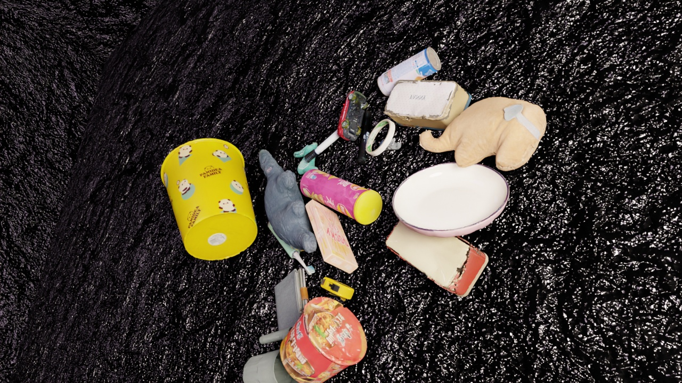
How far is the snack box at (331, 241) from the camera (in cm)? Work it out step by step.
Edge pixels: (314, 200), (345, 271)
True size across the line of sight ≈ 16.1 cm
Size in pixels = √((345 - 314)² + (271 - 200)²) = 77 px
Focal length ≈ 490 px
Depth = focal length · true size / size in pixels = 490 · 16.1 / 77 = 102.5 cm
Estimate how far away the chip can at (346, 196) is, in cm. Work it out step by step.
Edge pixels: (302, 174), (380, 213)
True size across the line of sight ≈ 18.7 cm
Size in pixels = √((380 - 302)² + (213 - 174)²) = 87 px
Depth = focal length · true size / size in pixels = 490 · 18.7 / 87 = 105.3 cm
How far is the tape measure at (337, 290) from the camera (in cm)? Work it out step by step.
Edge pixels: (321, 281), (352, 296)
True size across the line of sight ≈ 6.7 cm
Size in pixels = √((352 - 321)² + (296 - 281)²) = 34 px
Depth = focal length · true size / size in pixels = 490 · 6.7 / 34 = 96.6 cm
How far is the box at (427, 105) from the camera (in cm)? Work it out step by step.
Edge pixels: (385, 105), (468, 105)
True size across the line of sight ≈ 16.8 cm
Size in pixels = 468 - 385 = 83 px
Depth = focal length · true size / size in pixels = 490 · 16.8 / 83 = 99.2 cm
